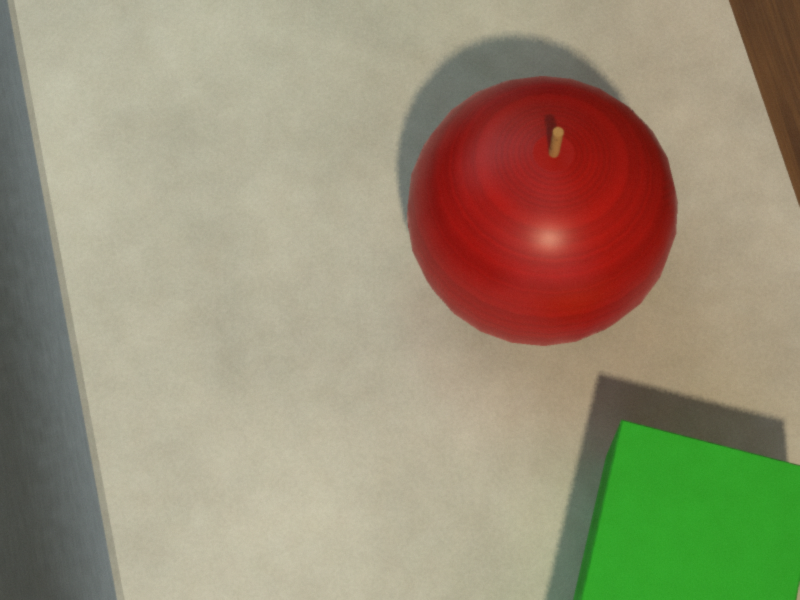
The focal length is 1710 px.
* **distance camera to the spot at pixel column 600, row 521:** 15.7 inches.
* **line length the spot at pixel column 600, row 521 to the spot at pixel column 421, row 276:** 3.6 inches.
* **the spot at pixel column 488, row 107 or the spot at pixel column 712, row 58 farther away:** The spot at pixel column 712, row 58.
